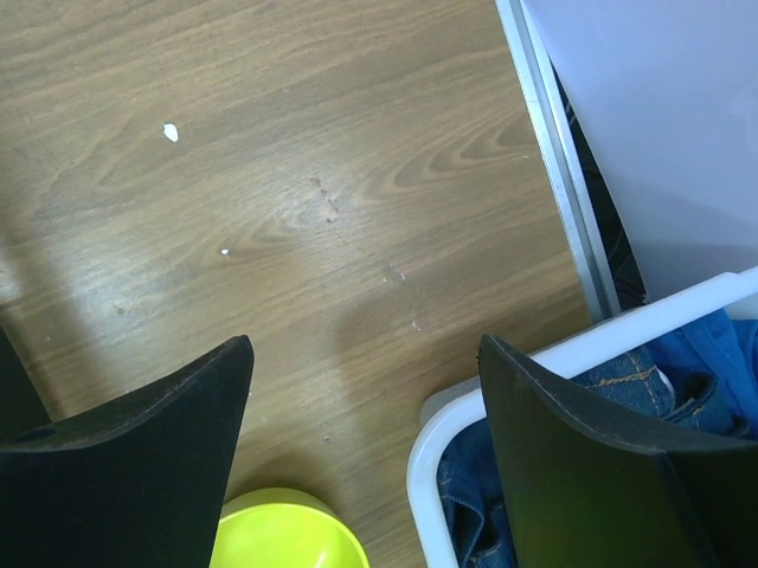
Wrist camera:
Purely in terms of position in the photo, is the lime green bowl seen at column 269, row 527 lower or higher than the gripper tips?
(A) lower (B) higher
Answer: A
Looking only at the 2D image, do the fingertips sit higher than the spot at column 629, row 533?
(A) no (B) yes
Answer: B
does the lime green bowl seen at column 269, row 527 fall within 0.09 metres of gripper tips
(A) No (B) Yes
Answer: A
